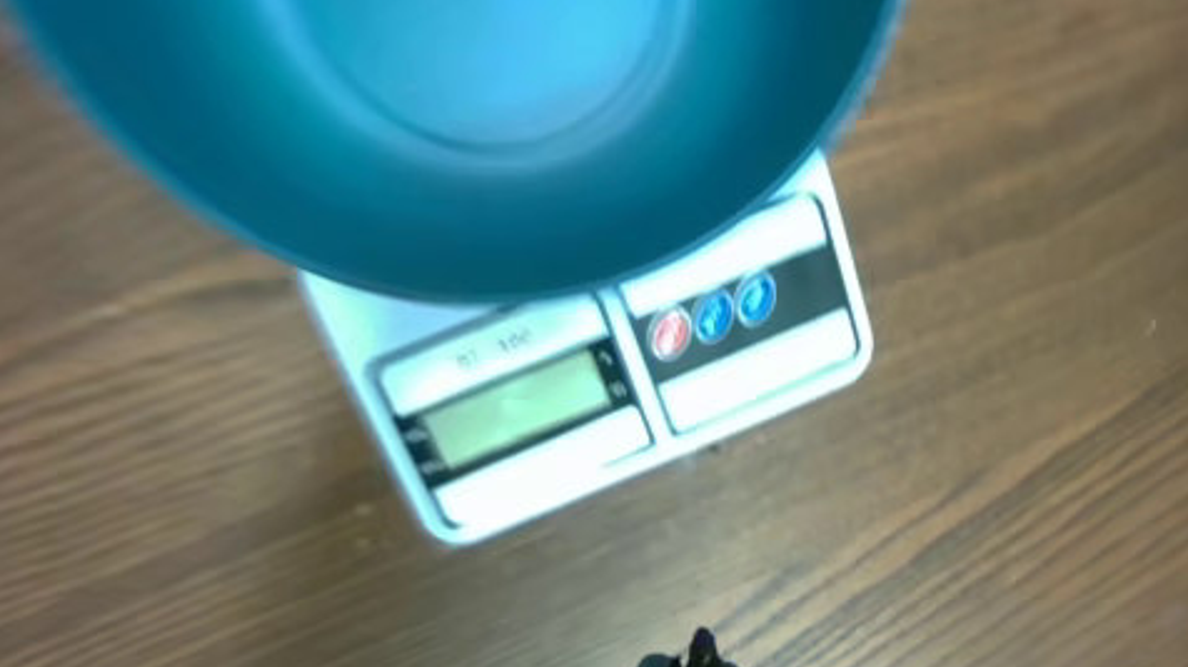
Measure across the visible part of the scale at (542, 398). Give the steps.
Real size: about 15.5 cm
Edges: (362, 413), (861, 299)
Size in pixels = sqrt((861 - 362)^2 + (413 - 299)^2) = 512 px
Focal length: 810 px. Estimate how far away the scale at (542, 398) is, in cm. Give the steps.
Distance = focal length * real size / size in pixels = 810 * 15.5 / 512 = 24.5 cm
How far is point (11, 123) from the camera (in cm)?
21.6
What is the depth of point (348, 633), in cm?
25.5
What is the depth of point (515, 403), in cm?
23.9
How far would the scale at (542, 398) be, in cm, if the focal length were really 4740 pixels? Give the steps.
Distance = focal length * real size / size in pixels = 4740 * 15.5 / 512 = 143.5 cm
